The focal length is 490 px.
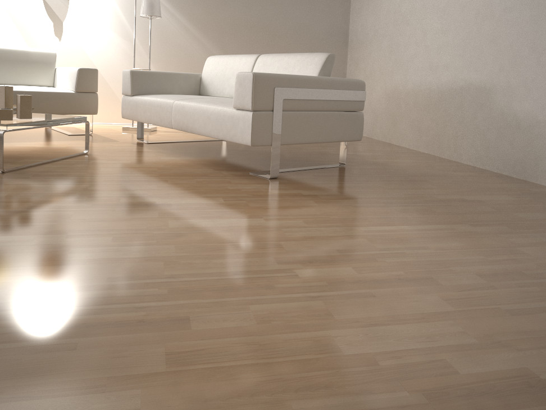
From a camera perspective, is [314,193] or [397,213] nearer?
[397,213]

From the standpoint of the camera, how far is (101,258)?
1453 millimetres

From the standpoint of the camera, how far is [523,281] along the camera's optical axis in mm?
1446

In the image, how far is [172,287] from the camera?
4.23 ft

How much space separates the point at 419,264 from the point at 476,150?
2.30m

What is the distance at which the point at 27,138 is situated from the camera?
3.87 m

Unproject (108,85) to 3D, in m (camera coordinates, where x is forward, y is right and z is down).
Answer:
(5.15, -1.77, -1.28)

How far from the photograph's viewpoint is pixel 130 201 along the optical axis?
211 cm

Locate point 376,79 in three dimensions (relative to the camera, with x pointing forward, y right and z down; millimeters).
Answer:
(4991, 1082, -1302)

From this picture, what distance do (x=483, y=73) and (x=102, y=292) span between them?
10.1ft

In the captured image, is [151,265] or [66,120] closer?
[151,265]

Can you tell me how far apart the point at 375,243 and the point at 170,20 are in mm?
4276

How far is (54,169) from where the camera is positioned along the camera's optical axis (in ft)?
8.81

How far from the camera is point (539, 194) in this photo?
266cm

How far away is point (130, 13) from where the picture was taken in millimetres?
5014

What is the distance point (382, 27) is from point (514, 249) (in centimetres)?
365

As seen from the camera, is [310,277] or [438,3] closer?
[310,277]

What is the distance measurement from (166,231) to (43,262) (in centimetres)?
42

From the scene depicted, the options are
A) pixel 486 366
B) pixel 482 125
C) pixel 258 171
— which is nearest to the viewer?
pixel 486 366

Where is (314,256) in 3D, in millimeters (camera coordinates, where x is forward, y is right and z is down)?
(1558, 129, 156)

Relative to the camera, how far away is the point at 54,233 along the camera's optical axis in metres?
1.65

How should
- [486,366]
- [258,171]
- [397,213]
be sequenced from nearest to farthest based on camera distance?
1. [486,366]
2. [397,213]
3. [258,171]

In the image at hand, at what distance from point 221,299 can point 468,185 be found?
6.65 ft
